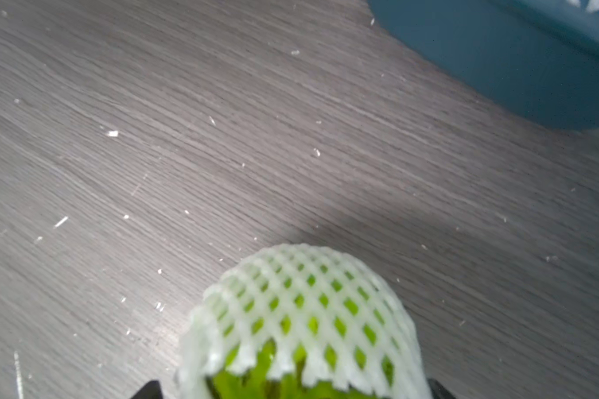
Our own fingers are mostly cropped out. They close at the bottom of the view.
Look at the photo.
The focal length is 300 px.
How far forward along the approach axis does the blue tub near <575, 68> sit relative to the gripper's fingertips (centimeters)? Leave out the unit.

3.5

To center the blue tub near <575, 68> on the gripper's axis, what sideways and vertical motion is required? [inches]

right: 3.2 / up: 3.4

